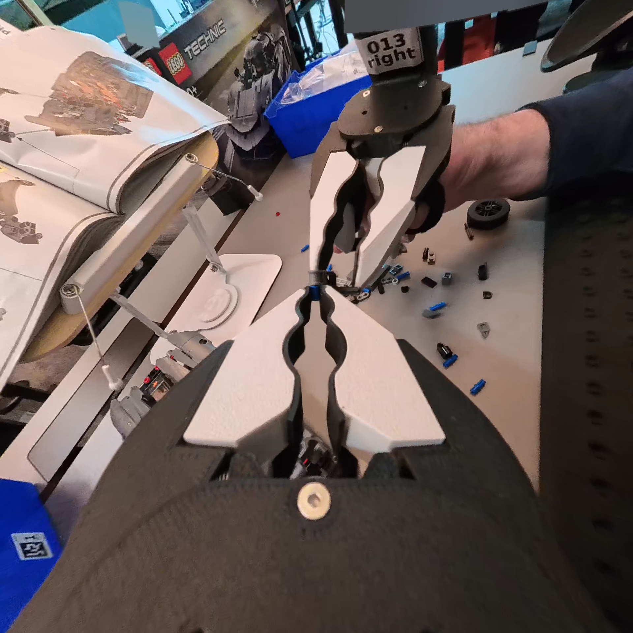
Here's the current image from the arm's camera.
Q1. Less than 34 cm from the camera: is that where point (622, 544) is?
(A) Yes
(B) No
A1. A

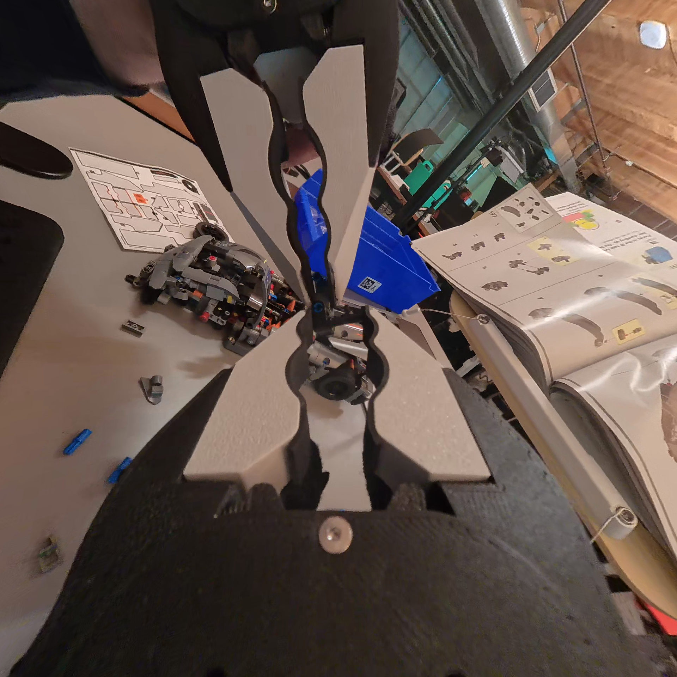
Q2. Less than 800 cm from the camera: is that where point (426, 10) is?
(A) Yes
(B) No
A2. A

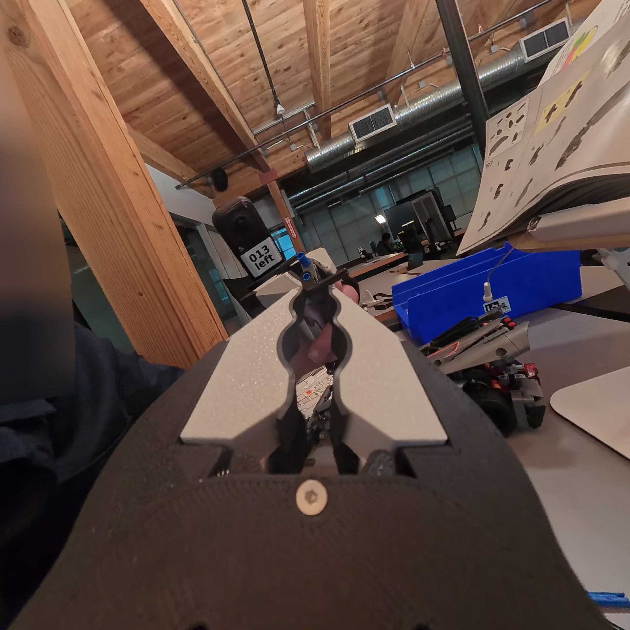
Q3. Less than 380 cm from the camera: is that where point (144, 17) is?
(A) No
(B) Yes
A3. B

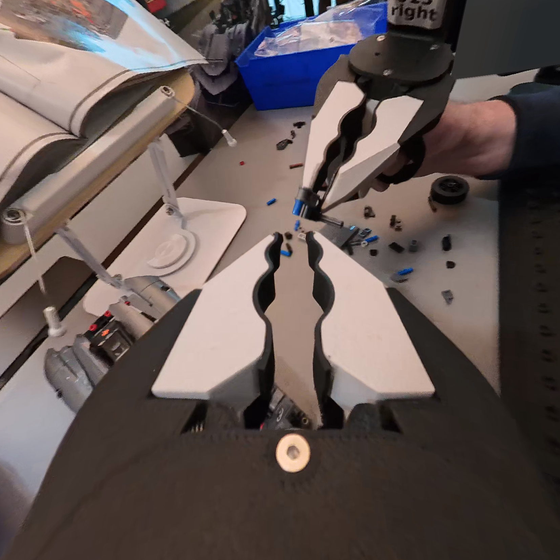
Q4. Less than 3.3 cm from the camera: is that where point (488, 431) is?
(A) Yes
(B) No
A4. B

